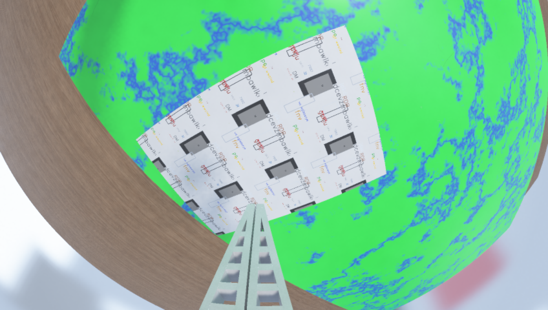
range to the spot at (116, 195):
126 cm
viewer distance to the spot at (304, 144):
24 cm
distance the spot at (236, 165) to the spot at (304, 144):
9 cm
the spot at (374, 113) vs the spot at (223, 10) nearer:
the spot at (223, 10)
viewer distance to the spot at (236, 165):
25 cm
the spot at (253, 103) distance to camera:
21 cm
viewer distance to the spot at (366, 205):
29 cm
